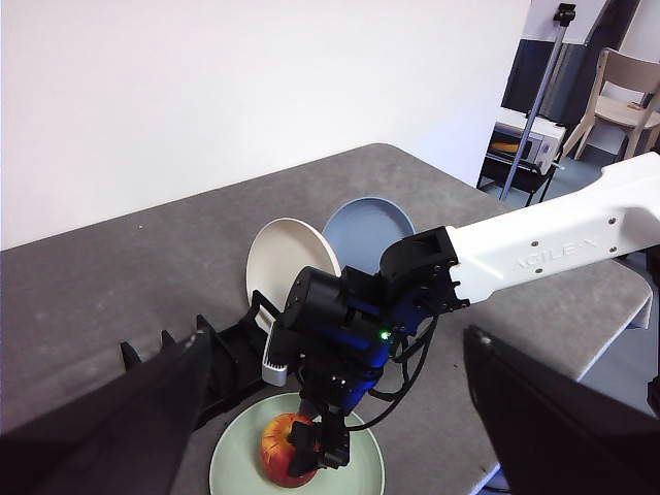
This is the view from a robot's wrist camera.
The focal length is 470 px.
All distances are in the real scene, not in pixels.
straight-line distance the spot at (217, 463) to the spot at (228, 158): 674 mm
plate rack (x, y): (222, 361)
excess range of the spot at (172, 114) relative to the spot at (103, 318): 181 mm
